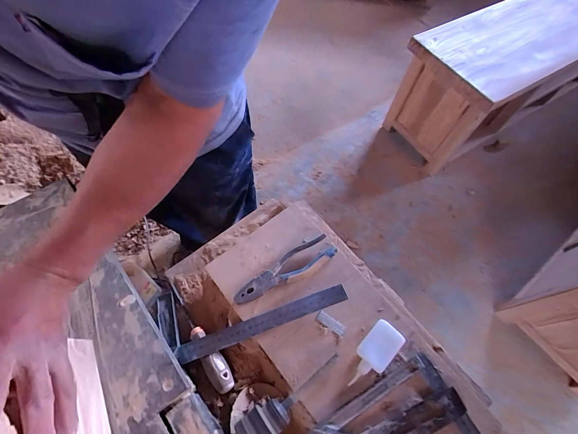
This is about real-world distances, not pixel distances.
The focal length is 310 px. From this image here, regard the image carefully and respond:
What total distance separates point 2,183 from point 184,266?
1.25 metres

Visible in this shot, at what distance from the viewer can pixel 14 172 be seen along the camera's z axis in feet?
4.27

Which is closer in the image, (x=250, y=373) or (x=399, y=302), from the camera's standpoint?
(x=250, y=373)

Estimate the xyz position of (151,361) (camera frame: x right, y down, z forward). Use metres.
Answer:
(-0.181, 0.190, 0.404)

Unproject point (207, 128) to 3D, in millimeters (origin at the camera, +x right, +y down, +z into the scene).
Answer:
(-84, -91, 313)

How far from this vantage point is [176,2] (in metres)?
0.19

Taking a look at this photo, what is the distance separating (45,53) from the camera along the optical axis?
0.24 m

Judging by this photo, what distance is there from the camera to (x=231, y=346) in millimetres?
484

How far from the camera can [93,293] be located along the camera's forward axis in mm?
439

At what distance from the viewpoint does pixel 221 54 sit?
24.5 cm

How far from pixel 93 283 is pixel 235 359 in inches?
9.35

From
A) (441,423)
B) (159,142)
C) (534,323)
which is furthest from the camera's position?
(534,323)

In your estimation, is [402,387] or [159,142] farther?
[402,387]

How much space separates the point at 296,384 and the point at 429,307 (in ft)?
3.28

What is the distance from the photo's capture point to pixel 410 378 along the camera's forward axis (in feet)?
1.48

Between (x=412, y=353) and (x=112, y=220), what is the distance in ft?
1.49

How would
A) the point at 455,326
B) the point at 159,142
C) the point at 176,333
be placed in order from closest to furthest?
the point at 159,142 < the point at 176,333 < the point at 455,326

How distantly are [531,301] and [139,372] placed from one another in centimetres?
121.0

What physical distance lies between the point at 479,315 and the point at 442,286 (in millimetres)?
165

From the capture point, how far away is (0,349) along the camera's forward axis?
0.26 metres

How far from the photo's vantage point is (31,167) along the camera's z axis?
4.406 feet

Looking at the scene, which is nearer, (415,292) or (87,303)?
(87,303)

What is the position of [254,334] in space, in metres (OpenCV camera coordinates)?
(-0.054, 0.181, 0.476)
